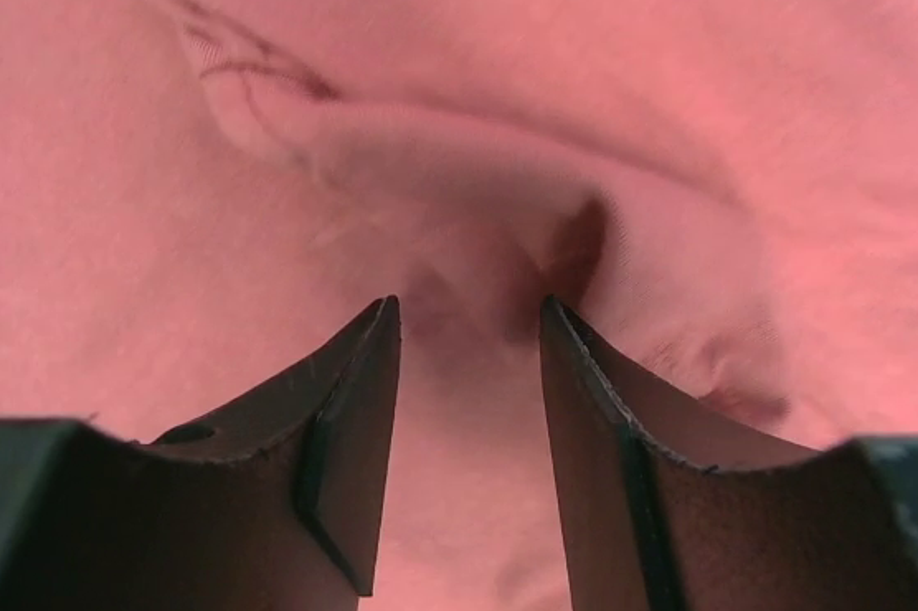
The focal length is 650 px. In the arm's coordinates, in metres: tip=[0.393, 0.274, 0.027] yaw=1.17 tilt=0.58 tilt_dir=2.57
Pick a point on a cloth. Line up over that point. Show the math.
Cloth: at (268, 81)
Spot straight below the gripper: (464, 300)
Gap right in the picture ~ -0.042 m
Gap up in the picture ~ 0.053 m
Picture right, in the arm's axes = (cos(yaw), sin(yaw)) = (cos(1.17), sin(1.17)) = (0.390, 0.921)
Picture up, in the arm's axes = (-sin(yaw), cos(yaw)) = (-0.921, 0.390)
Move = gap right * picture right + gap up * picture up = -0.042 * (0.390, 0.921) + 0.053 * (-0.921, 0.390) = (-0.065, -0.018) m
Goal = tip + move = (0.393, 0.274) + (-0.065, -0.018) = (0.328, 0.256) m
Length of the move = sqrt((-0.065)**2 + (-0.018)**2) = 0.067 m
Lined up before the move (within 0.02 m)? 0.067 >= 0.02, so no
